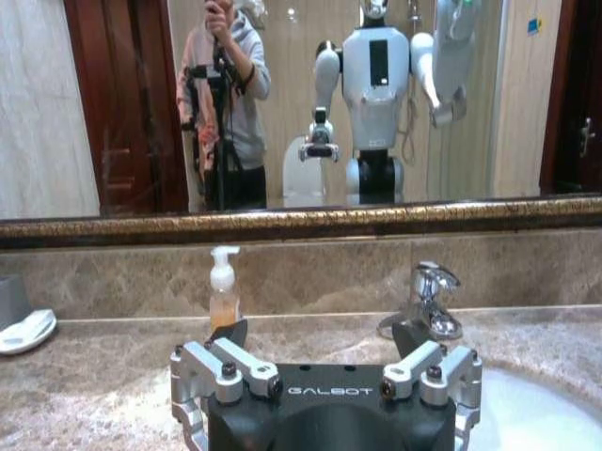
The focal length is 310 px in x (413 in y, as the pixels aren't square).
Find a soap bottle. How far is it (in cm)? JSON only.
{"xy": [224, 303], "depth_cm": 43.7}
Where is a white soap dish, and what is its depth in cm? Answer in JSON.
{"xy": [23, 335], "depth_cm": 48.7}
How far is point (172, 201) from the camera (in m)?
1.657
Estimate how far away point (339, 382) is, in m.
0.117
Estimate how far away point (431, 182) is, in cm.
243.3
